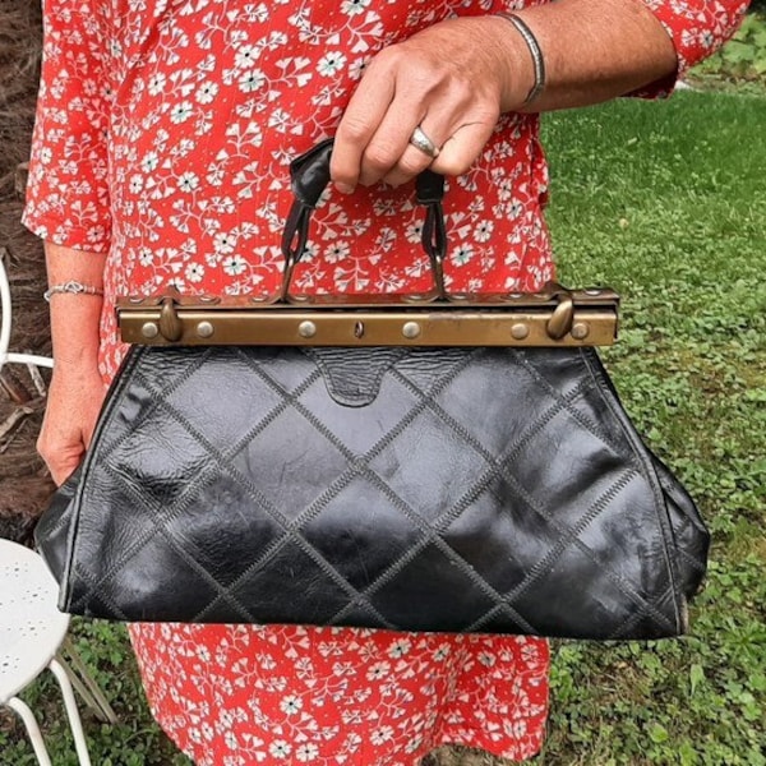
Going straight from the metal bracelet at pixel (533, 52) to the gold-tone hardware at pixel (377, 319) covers 19.2 cm.
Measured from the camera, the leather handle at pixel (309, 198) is 80.9 cm away.
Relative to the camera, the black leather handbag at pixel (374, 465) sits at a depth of 84.0 cm.
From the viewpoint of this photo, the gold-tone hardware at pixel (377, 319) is 80.8 cm away.
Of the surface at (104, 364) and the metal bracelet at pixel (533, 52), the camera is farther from the surface at (104, 364).
